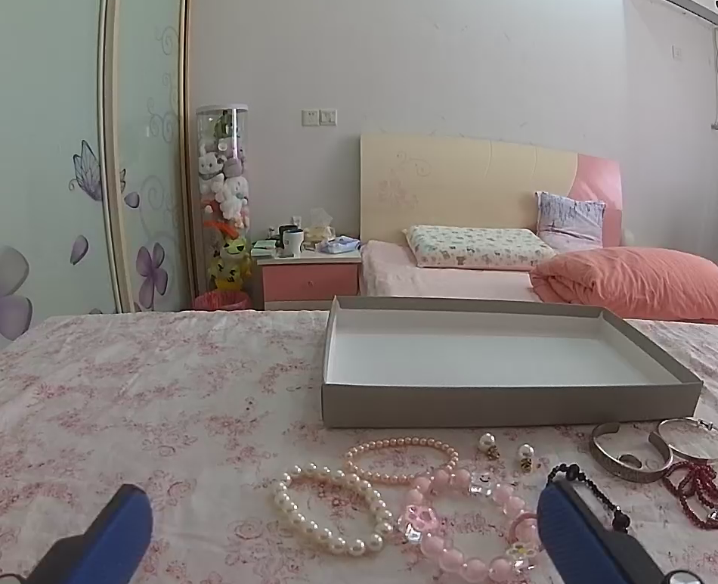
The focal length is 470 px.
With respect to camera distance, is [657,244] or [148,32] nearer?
[148,32]

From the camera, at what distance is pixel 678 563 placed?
0.589ft

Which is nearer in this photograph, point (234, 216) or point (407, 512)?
point (407, 512)

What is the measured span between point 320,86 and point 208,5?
0.774 meters

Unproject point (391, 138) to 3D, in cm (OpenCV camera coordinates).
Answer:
(16.0, -76.9, 222.6)

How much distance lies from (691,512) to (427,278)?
160.8 cm

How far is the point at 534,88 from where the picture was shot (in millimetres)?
2233

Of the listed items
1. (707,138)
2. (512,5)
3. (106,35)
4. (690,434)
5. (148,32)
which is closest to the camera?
(690,434)

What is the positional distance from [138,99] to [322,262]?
1.073m

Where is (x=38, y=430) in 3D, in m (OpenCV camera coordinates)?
(-0.255, 0.101, 0.292)

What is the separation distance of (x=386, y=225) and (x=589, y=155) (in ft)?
4.093

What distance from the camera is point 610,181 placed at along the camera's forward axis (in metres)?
2.305

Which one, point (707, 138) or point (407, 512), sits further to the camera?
point (707, 138)

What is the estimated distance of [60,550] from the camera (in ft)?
0.212

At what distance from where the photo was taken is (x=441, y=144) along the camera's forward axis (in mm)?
2245

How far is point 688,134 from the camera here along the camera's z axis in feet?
7.614

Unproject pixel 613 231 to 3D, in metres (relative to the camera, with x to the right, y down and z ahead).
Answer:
(1.419, -0.380, 2.323)

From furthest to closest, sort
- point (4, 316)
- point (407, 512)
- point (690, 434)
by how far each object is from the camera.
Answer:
1. point (4, 316)
2. point (690, 434)
3. point (407, 512)

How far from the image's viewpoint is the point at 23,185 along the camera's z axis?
93.4cm

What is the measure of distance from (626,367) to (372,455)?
0.988 ft

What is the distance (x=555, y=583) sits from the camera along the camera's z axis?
0.596 ft

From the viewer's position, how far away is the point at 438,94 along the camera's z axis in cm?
222.6

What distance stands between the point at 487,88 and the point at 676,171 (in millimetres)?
1364
